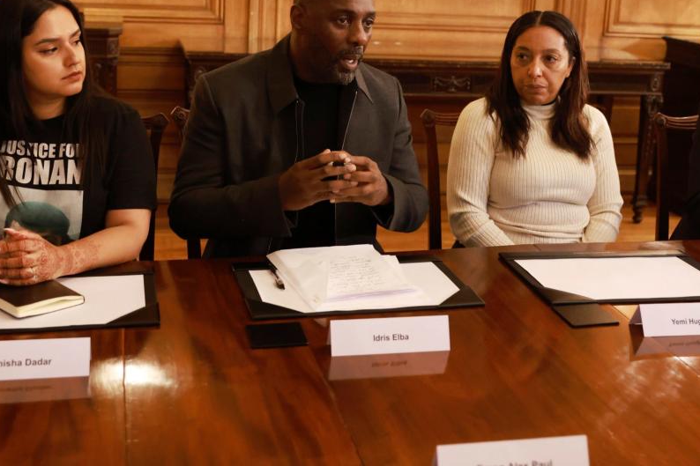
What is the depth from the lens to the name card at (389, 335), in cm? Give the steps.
Edges: (328, 338), (450, 332)
Actual span parallel to the image plane: about 18.8 cm
Apparent span = sqrt((450 - 328)^2 + (338 - 332)^2) = 122 px
Focal length: about 890 px
Distance from the camera = focal length * actual span / apparent span = 890 * 18.8 / 122 = 137.1 cm
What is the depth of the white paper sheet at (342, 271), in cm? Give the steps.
Edges: (268, 256), (416, 292)
Actual span parallel to the image plane: about 28.0 cm
Apparent span = sqrt((416 - 268)^2 + (292 - 256)^2) = 152 px
Distance from the camera = focal length * actual span / apparent span = 890 * 28.0 / 152 = 163.9 cm
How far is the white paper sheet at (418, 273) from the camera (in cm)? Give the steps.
Edges: (258, 294), (452, 282)
Actual span parallel to the image plane: about 34.6 cm
Apparent span = sqrt((452 - 258)^2 + (294 - 282)^2) = 194 px
Distance from the camera = focal length * actual span / apparent span = 890 * 34.6 / 194 = 158.7 cm
